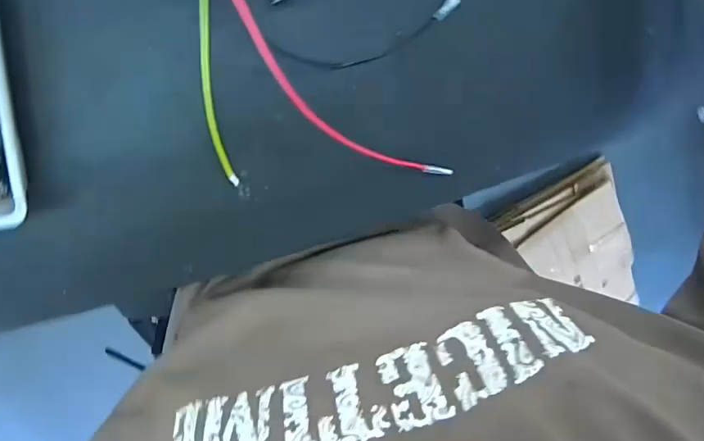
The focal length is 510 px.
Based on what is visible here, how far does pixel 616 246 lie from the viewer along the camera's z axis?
122.4 cm

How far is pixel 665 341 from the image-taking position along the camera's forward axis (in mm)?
225

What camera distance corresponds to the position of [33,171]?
0.315 metres

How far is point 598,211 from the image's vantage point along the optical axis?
47.63 inches

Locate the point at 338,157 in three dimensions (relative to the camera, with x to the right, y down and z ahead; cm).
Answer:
(-0.9, -4.6, 37.0)

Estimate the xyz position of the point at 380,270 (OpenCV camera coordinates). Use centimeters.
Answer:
(2.2, 3.7, 37.9)

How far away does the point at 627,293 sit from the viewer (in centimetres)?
127.3

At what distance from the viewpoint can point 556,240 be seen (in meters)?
1.193

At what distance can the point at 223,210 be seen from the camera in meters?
0.361

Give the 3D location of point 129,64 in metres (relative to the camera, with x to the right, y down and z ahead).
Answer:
(-0.152, -0.109, 0.314)

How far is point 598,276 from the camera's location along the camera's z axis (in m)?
1.240

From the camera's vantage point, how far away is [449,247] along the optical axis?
0.396 meters
